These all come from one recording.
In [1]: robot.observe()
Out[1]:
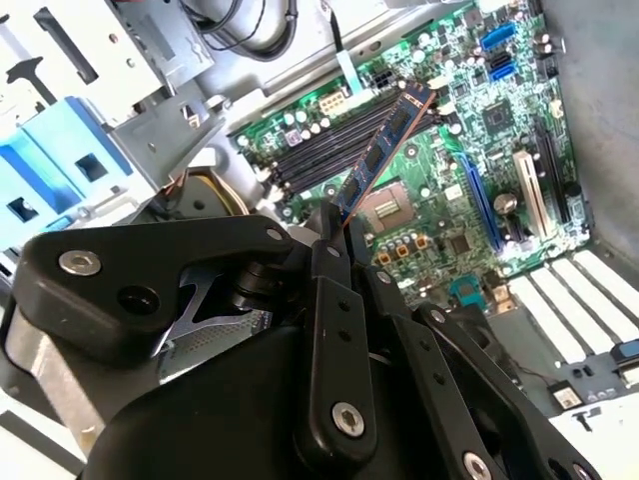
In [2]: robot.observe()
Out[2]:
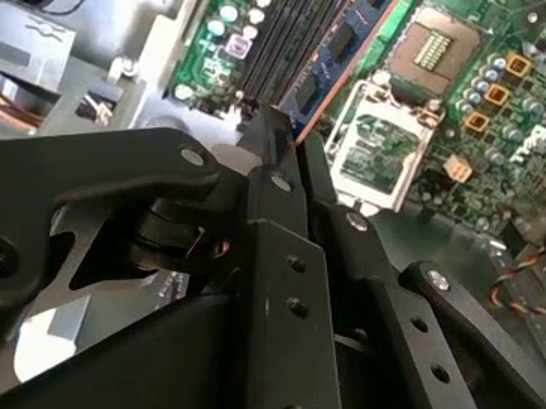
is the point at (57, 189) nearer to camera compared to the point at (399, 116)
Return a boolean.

True

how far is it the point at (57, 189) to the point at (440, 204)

Approx. 31.4cm

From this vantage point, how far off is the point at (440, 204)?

Approx. 36.8cm

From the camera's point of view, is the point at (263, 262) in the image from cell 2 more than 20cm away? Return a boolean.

False

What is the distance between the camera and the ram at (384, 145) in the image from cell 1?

Approx. 14.5cm

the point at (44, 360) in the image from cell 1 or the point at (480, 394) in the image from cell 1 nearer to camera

The point at (44, 360) in the image from cell 1

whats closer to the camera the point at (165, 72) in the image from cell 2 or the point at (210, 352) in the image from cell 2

The point at (210, 352) in the image from cell 2

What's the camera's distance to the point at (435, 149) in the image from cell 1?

Approx. 32.6cm

